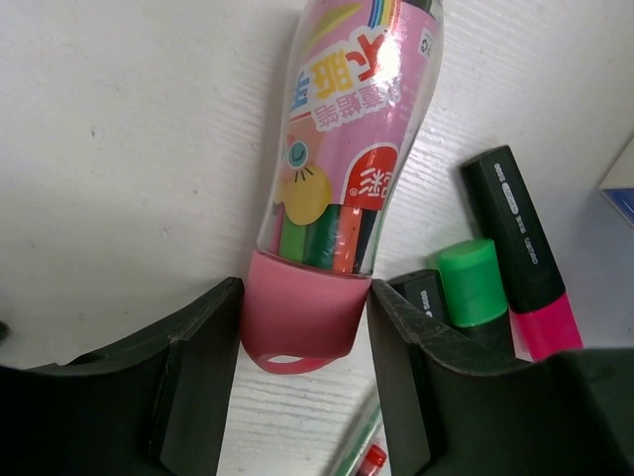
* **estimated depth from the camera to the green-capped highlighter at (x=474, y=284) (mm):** 163
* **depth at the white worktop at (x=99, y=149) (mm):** 137
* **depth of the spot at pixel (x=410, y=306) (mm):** 110
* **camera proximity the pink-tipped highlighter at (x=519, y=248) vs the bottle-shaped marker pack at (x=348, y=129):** bottle-shaped marker pack
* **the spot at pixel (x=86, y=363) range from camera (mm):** 70
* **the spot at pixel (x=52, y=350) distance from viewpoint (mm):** 140
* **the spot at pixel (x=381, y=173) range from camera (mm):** 121
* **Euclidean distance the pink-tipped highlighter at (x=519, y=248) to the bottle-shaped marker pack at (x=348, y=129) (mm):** 101
